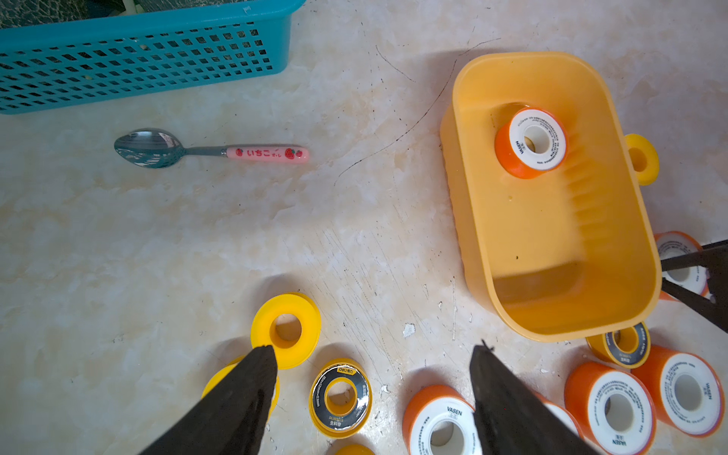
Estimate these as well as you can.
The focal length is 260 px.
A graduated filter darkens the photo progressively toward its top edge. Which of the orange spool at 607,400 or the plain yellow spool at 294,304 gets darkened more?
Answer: the plain yellow spool
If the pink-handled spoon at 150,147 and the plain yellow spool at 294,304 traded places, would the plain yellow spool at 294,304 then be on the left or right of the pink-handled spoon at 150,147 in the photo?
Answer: left
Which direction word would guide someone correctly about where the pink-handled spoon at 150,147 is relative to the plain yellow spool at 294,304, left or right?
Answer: left
